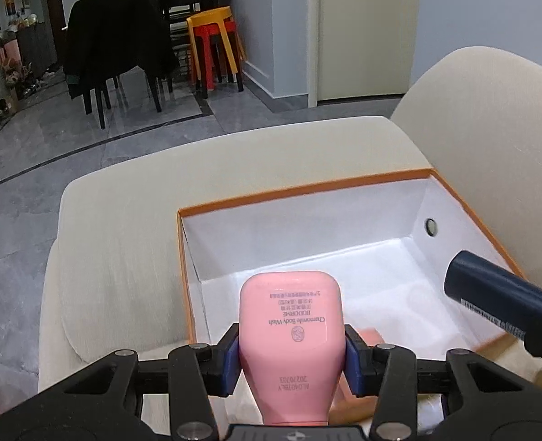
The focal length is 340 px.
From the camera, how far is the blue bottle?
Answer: Roughly 0.149 m
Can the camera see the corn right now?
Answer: No
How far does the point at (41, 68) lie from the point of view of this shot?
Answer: Roughly 4.143 m
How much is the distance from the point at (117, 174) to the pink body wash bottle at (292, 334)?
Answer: Roughly 0.463 m
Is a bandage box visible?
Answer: No
